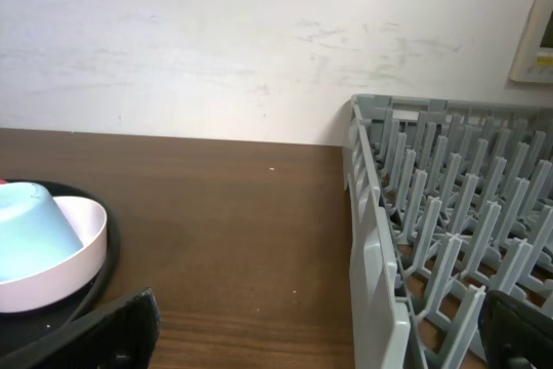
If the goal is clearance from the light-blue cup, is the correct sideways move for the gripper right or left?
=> Right.
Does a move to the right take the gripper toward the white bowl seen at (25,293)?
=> No.
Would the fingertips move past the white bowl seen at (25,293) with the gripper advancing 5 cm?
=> No.
